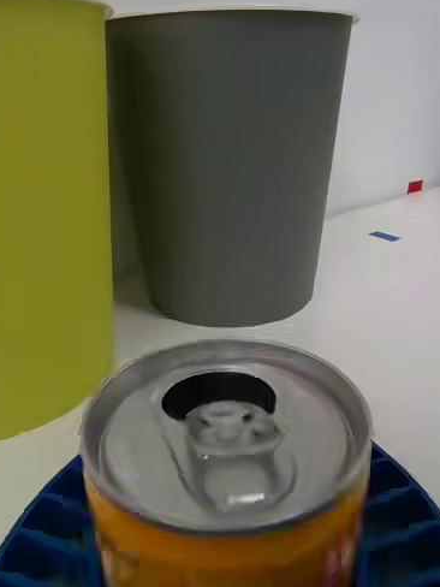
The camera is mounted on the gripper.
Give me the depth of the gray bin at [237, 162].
Approximately 12.8 inches.

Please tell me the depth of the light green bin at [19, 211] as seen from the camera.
Estimated at 9.2 inches.

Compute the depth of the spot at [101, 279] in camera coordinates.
Approximately 12.0 inches.

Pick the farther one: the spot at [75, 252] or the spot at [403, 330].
Farther: the spot at [403, 330]

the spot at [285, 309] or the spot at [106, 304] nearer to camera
Going with the spot at [106, 304].

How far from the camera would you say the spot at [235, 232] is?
I'd say 13.9 inches.

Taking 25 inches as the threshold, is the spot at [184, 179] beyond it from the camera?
no

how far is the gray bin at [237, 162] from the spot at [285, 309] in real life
Estimated: 5.3 inches.

